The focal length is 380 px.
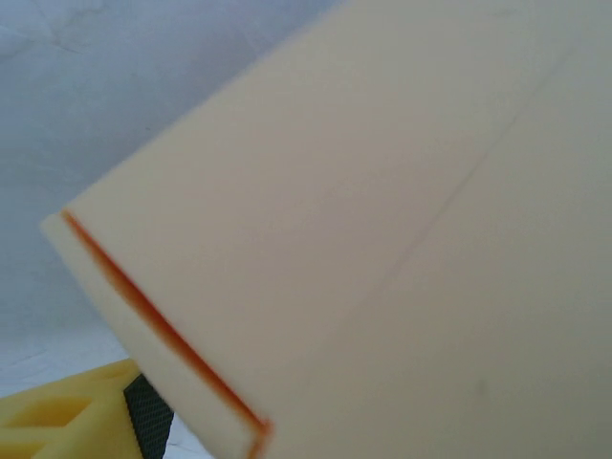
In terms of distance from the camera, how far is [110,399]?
0.066m

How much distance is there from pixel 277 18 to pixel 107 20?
0.257 feet

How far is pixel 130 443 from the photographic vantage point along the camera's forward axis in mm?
71

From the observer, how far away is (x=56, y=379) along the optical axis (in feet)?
0.460

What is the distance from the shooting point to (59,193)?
0.149m

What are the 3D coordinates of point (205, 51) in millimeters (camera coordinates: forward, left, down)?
(174, 44, -84)

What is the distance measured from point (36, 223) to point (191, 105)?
79 millimetres

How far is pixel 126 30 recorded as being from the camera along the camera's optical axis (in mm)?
165

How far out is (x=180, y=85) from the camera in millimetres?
168

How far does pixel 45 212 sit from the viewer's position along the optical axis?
146mm

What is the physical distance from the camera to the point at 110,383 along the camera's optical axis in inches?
2.86

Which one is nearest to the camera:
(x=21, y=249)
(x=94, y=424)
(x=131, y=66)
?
(x=94, y=424)

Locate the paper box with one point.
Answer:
(383, 239)

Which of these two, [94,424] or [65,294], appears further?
[65,294]

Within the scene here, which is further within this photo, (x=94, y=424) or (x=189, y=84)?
(x=189, y=84)

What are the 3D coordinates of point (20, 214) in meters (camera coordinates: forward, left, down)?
(0.144, 0.108, -0.006)

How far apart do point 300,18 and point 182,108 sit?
0.079 meters

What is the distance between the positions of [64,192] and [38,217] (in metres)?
0.013
